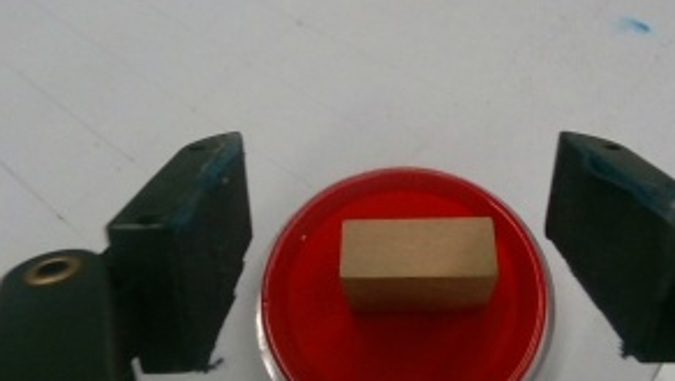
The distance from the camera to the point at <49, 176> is 18.9cm.
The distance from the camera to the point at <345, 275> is 11.3cm.
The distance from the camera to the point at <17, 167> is 19.4cm.
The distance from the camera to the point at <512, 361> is 11.9cm.
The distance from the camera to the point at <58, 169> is 19.1cm.
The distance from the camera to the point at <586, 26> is 19.8cm.
